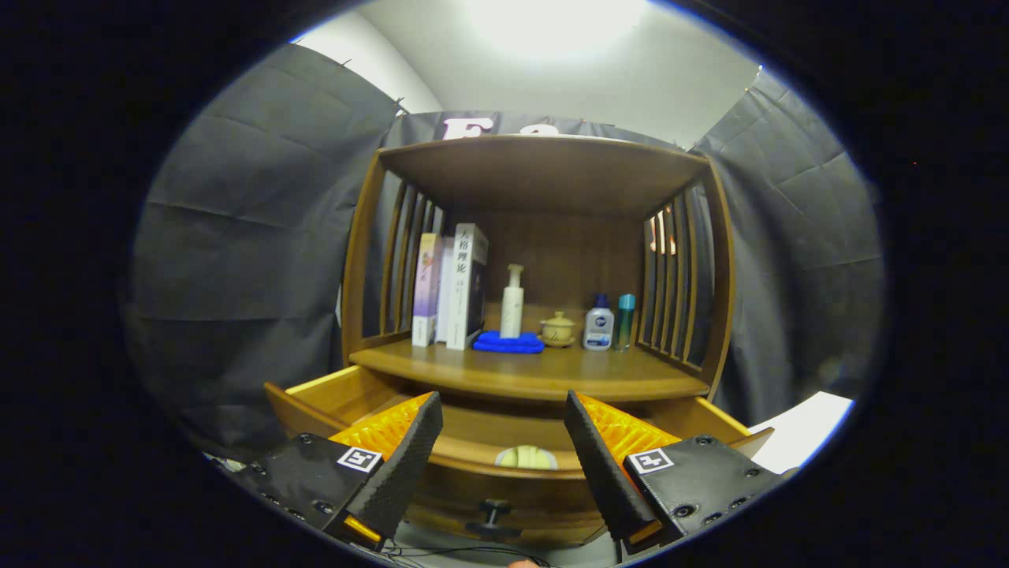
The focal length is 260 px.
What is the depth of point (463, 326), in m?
0.460
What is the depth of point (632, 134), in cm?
139.5
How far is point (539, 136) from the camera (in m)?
0.304
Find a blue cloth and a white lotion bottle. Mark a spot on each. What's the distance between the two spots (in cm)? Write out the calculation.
Blue cloth: at (523, 344), depth ≈ 47.9 cm
White lotion bottle: at (513, 293), depth ≈ 53.8 cm
Gap in the image plane ≈ 11.3 cm
Depth gap = 53.8 - 47.9 = 5.9 cm
Straight-line distance = sqrt(gap in the image plane^2 + depth gap^2) = sqrt(11.3^2 + 5.9^2) = 12.7 cm
